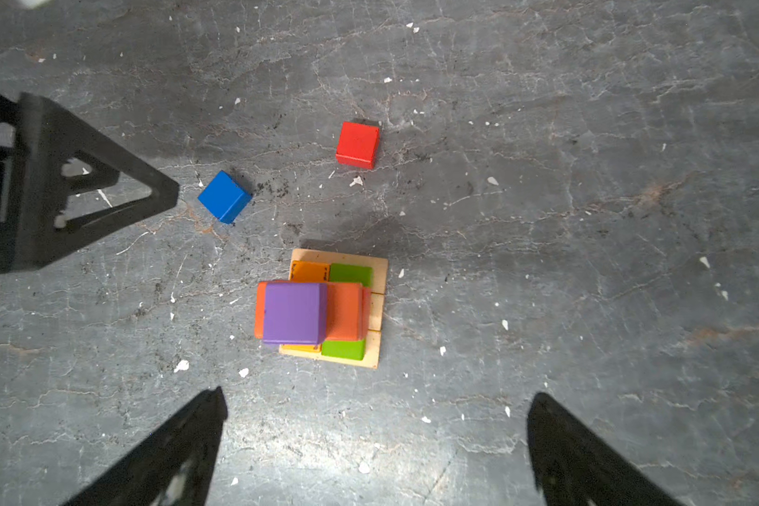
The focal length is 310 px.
Sweeping your eyes across this photo in one direction, from which side, left or right, should you start so that the red cube @ column 358, row 140 is seen before the blue cube @ column 225, row 198?
Right

If the photo were rotated 180 degrees, which side of the red cube @ column 358, row 140 would the blue cube @ column 225, row 198 be on, left or right?
Right

With +z pointing forward from the camera, does the blue cube @ column 225, row 198 have the lesser z coordinate compared with the purple block @ column 293, row 301?
No

Discarding the one that sits lower in the picture, which of the purple block @ column 293, row 301 or the blue cube @ column 225, row 198 is kept?
The blue cube

Which of the purple block @ column 293, row 301 or the red cube @ column 358, row 140 would a ball rolled straight from the camera at constant speed take longer to hit, if aimed at each in turn?
The red cube

If this image were a map with north pointing down, which of the blue cube @ column 225, row 198 or the purple block @ column 293, row 301 would lie further north?
The purple block

